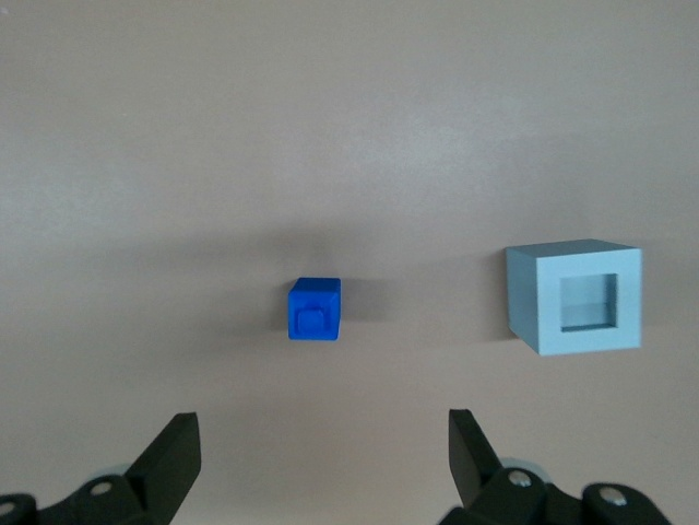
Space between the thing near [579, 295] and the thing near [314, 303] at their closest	16.9 centimeters
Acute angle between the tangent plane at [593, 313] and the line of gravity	86 degrees
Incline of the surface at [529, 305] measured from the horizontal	89 degrees
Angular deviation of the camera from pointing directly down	10 degrees
